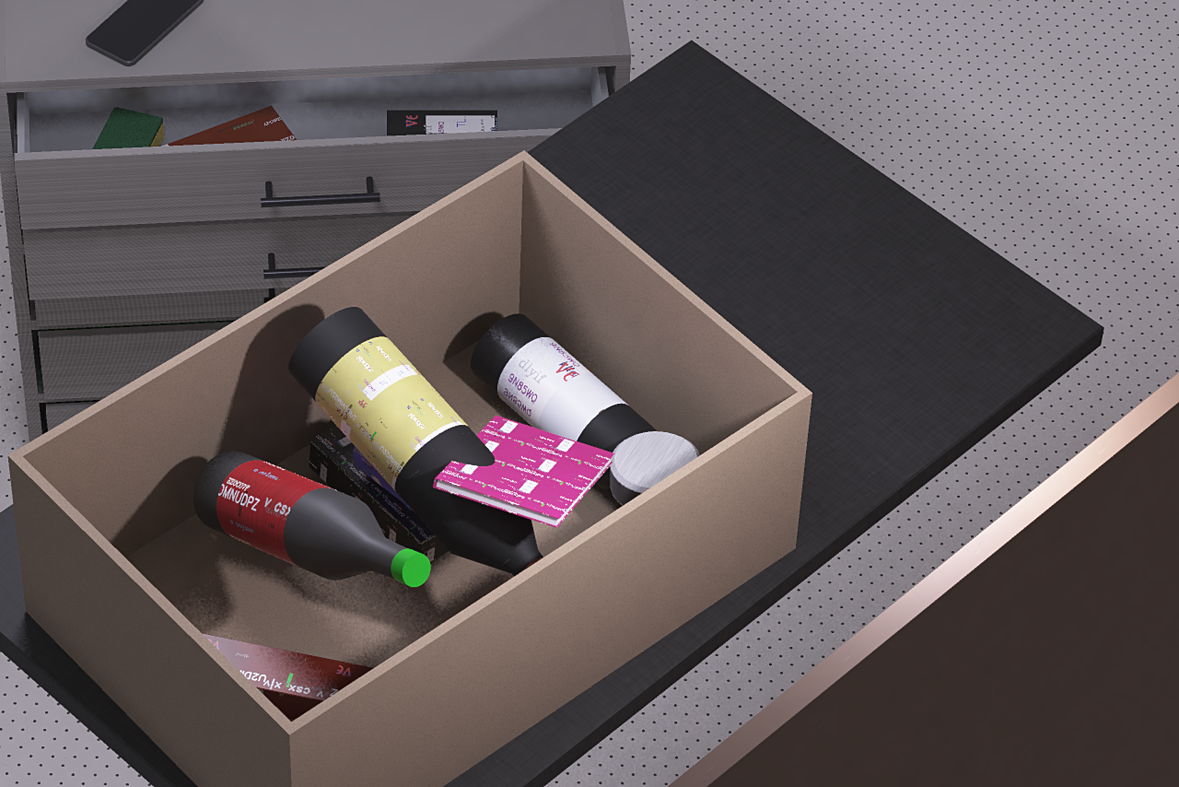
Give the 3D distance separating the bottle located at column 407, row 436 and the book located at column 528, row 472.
About 0.11 m.
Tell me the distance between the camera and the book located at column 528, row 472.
About 3.65 m.
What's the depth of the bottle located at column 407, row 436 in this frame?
About 3.65 m.
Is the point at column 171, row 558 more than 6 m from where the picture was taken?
No.
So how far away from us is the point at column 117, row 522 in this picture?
About 3.77 m.
